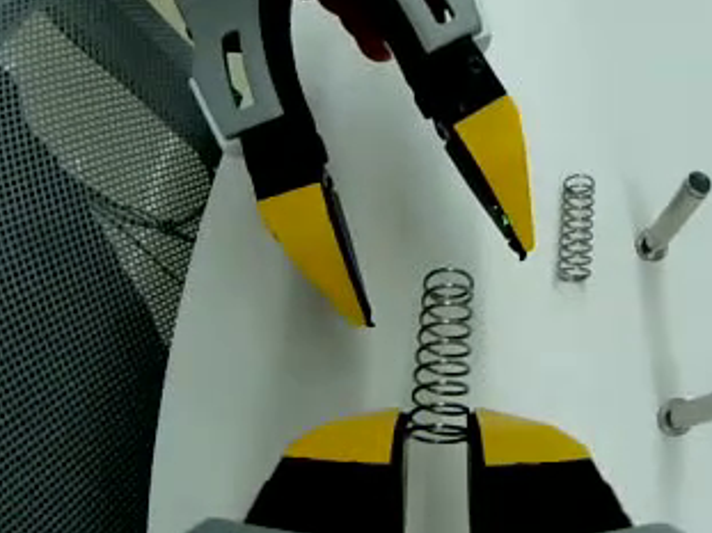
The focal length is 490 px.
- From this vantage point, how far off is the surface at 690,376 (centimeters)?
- about 17.4 centimetres
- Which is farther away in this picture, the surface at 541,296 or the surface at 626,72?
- the surface at 626,72
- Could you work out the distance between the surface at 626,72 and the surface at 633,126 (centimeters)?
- about 4.6 centimetres
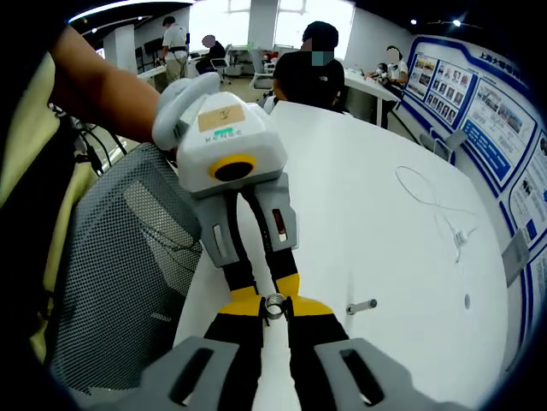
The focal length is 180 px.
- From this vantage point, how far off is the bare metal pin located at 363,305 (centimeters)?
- about 17.9 centimetres
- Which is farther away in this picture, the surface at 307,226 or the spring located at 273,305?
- the surface at 307,226
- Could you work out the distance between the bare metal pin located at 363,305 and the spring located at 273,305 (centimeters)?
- about 13.1 centimetres
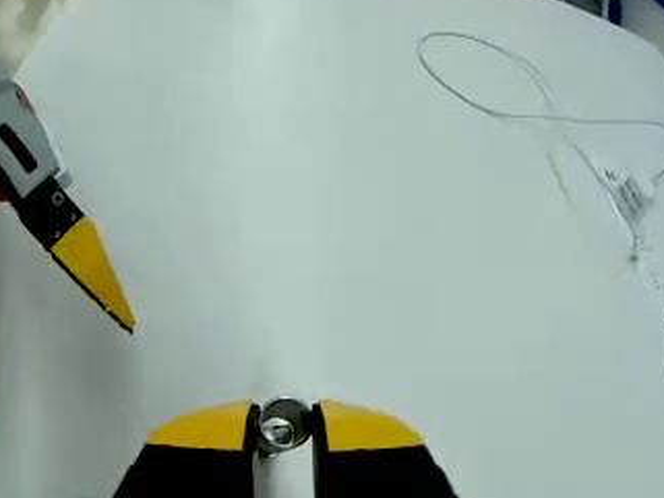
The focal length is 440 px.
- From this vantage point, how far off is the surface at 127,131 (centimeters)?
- about 28.7 centimetres
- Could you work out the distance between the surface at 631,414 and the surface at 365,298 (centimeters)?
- about 23.4 centimetres
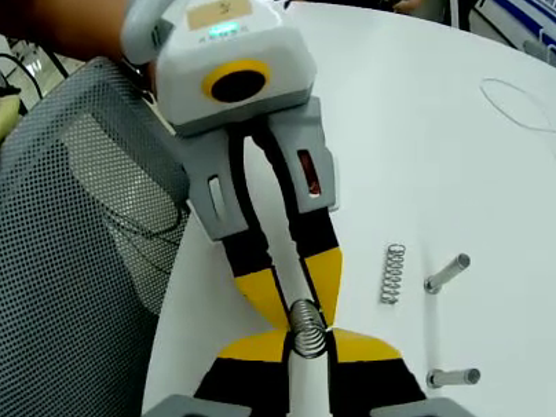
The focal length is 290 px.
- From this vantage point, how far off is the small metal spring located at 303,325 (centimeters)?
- about 13.2 centimetres
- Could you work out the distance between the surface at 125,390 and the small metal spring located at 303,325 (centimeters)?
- about 20.4 centimetres
